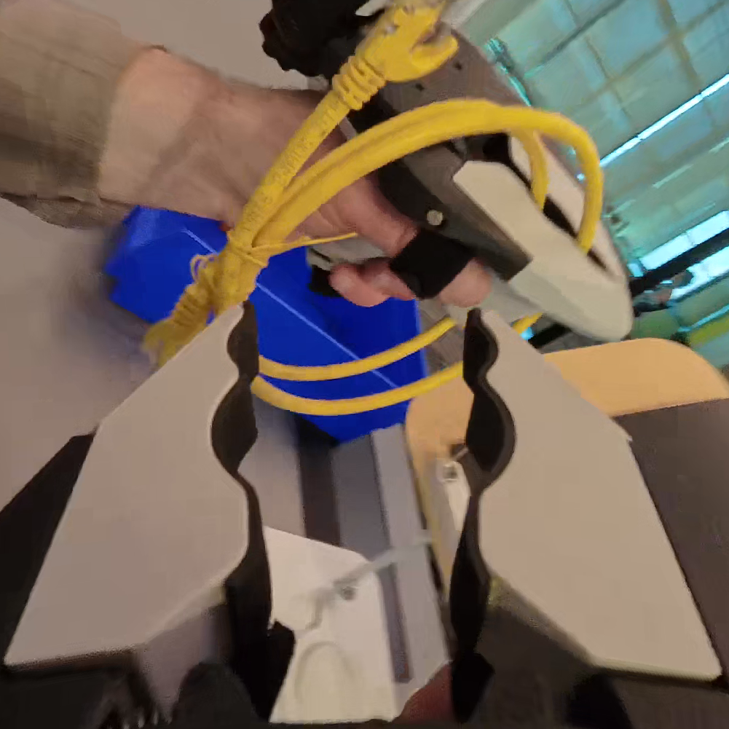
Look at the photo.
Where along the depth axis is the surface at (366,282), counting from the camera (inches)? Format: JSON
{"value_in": 10.7}
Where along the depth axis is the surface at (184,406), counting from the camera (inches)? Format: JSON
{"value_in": 3.8}
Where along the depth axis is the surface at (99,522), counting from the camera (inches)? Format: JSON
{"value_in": 3.0}
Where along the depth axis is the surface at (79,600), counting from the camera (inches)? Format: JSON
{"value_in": 2.7}
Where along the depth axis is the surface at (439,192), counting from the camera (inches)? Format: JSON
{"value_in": 7.8}
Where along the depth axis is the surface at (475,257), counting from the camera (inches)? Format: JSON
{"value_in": 8.6}
